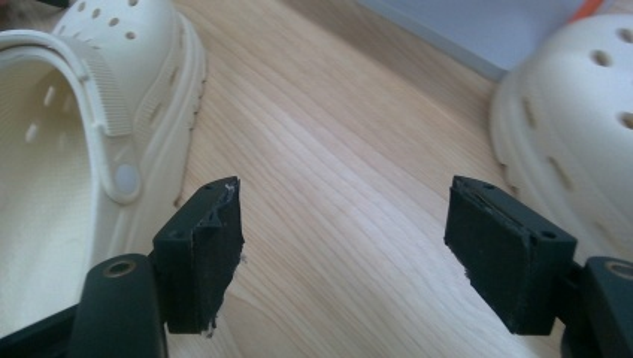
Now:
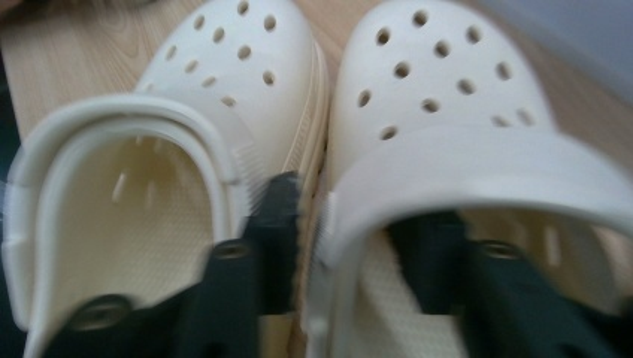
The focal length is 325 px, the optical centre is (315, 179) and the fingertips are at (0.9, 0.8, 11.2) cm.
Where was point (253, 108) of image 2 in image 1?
[114, 51]
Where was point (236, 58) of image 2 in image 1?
[107, 26]
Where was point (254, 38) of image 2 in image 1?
[120, 11]
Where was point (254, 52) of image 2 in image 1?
[120, 21]
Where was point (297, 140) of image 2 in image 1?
[161, 80]
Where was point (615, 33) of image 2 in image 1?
out of view
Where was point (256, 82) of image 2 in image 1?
[120, 38]
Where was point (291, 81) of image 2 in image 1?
[150, 38]
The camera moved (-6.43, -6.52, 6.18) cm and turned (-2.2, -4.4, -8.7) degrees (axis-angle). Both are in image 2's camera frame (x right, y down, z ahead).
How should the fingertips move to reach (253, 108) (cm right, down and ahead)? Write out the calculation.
Same point in image 1: (114, 51)
Lens distortion: small
Without the rotation = (114, 51) rotated by (2.2, 4.4, 8.7) degrees = (165, 15)
Disparity in y = 15 - 108 = -93 px
Pixels from centre = 15 - 179 = -164 px
Depth = (focal length × move down - pixels from centre × move ahead) / disparity = (325 × (-6.52) - (-164) × 6.18) / (-93) = (-2119 - (-1013.52)) / (-93) = -1105.48 / (-93) = 11.9 cm
Right of the camera = (x - centre x) × depth / focal length = (253 - 315) × 11.9 / 325 = -2.3 cm
Down from the camera = (y - centre y) × depth / focal length = (108 - 179) × 11.9 / 325 = -2.6 cm
Offset = (right, down, depth) - fingertips = (-2.3, -2.6, 11.9) - (0.9, 0.8, 11.2) = (-3.2, -3.4, 0.7) cm
Between the fingers? no
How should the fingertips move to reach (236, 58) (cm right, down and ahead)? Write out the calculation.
Same point in image 1: (107, 26)
Lens distortion: small
Without the rotation = (107, 26) rotated by (2.2, 4.4, 8.7) degrees = (162, -10)
Disparity in x = 162 - 236 = -74 px
Pixels from centre = 162 - 315 = -153 px
Depth = (focal length × move right - pixels from centre × move ahead) / disparity = (325 × (-6.43) - (-153) × 6.18) / (-74) = (-2089.75 - (-945.54)) / (-74) = -1144.21 / (-74) = 15.5 cm
Right of the camera = (x - centre x) × depth / focal length = (236 - 315) × 15.5 / 325 = -3.8 cm
Down from the camera = (y - centre y) × depth / focal length = (58 - 179) × 15.5 / 325 = -5.8 cm
Offset = (right, down, depth) - fingertips = (-3.8, -5.8, 15.5) - (0.9, 0.8, 11.2) = (-4.7, -6.6, 4.3) cm
Between the fingers? no
